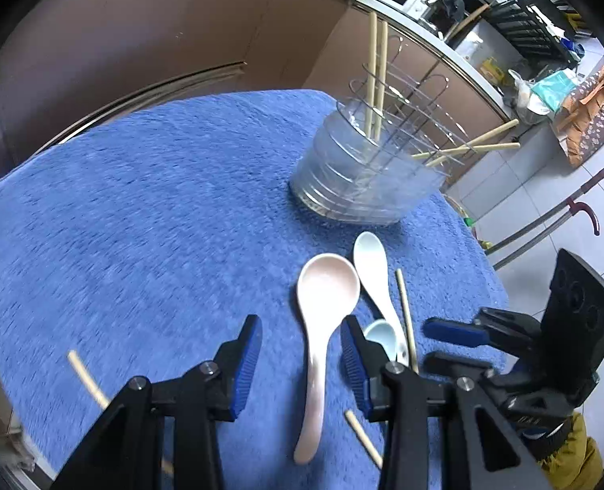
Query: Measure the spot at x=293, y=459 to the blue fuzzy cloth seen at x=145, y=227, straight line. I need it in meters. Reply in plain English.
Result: The spot at x=293, y=459 and the blue fuzzy cloth seen at x=145, y=227 are 0.189 metres apart.
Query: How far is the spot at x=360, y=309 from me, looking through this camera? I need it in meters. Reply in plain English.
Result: The estimated depth of the spot at x=360, y=309 from the camera is 0.196 metres.
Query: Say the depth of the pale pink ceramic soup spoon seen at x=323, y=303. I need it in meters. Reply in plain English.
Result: Seen from the camera, the pale pink ceramic soup spoon seen at x=323, y=303 lies at a depth of 0.175 metres.
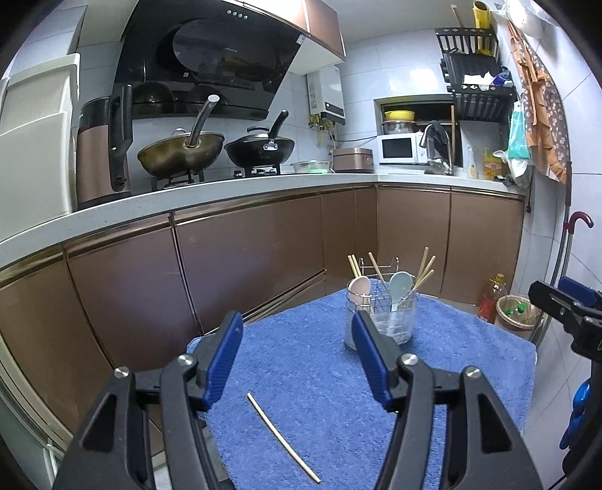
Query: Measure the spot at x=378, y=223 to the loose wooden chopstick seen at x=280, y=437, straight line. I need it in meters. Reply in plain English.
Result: The spot at x=378, y=223 and the loose wooden chopstick seen at x=280, y=437 are 1.299 metres apart.
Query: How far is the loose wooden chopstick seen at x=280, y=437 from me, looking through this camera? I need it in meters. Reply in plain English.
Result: The estimated depth of the loose wooden chopstick seen at x=280, y=437 from the camera is 0.249 metres.
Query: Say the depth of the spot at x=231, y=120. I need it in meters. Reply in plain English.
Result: Seen from the camera, the spot at x=231, y=120 lies at a depth of 1.094 metres.
